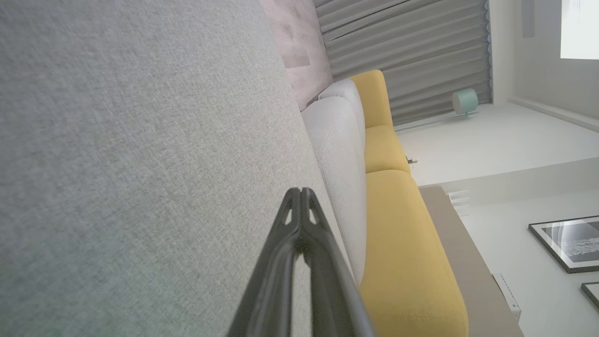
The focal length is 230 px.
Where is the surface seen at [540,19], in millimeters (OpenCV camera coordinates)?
(2574, -1694, 2225)

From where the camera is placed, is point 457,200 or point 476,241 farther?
point 457,200

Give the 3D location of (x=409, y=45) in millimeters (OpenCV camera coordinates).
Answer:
(1485, -1794, 3017)

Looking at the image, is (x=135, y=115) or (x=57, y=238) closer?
(x=57, y=238)

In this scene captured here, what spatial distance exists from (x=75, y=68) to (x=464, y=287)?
4.605 feet

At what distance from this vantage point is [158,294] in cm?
11.8

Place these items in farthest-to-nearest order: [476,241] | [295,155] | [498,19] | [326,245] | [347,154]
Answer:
1. [498,19]
2. [476,241]
3. [347,154]
4. [295,155]
5. [326,245]

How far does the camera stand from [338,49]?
323.6 cm

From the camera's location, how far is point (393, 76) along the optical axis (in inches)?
127.36

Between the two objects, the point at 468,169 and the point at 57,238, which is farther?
the point at 468,169

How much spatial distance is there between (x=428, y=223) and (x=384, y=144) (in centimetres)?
113.5

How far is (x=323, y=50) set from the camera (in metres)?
3.035

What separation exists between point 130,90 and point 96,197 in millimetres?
62

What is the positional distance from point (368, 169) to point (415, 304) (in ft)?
3.796

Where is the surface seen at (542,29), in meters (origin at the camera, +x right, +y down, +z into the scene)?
(2.586, -1.590, 2.226)

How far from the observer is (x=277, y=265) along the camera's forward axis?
66 millimetres

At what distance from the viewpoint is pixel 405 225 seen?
110.1 cm

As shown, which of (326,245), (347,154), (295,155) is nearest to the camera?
(326,245)

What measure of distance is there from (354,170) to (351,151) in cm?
9.1

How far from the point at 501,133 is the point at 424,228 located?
1986 mm

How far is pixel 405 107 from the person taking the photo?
133.90 inches

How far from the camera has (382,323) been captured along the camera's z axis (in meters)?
0.762

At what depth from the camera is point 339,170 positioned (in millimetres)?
707
